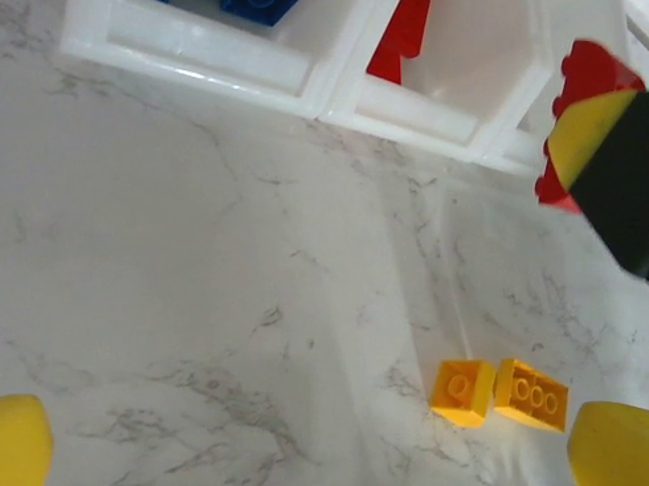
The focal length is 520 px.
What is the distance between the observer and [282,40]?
0.28 m

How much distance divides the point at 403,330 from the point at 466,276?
72mm

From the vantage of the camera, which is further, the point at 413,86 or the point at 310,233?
the point at 413,86

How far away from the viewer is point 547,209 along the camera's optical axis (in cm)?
42.7

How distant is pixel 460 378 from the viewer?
1.007 feet

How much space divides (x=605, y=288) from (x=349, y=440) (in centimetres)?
30.7

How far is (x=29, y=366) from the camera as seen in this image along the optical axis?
191 mm

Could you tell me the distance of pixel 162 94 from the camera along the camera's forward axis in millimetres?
247

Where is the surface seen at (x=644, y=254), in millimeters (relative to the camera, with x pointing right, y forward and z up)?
(94, 155, -4)

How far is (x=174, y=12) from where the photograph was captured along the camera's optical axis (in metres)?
0.21

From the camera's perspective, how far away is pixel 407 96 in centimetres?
27.9

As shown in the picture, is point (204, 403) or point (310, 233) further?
point (310, 233)

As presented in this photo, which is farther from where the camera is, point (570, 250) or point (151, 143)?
point (570, 250)

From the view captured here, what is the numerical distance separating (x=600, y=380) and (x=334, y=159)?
30.0 centimetres

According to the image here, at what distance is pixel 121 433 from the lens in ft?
0.68

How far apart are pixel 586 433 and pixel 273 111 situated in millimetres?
231

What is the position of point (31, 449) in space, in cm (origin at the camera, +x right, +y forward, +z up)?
(-5.2, 8.7, -3.6)

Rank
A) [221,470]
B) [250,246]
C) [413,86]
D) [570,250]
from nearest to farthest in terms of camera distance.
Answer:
1. [221,470]
2. [250,246]
3. [413,86]
4. [570,250]

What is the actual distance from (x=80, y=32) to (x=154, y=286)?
0.11 meters

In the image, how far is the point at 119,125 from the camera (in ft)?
0.76

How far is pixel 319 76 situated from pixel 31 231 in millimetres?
144

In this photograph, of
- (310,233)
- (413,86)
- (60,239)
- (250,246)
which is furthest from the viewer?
(413,86)

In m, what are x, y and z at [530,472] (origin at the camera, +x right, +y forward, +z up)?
(0.141, 0.353, -0.157)
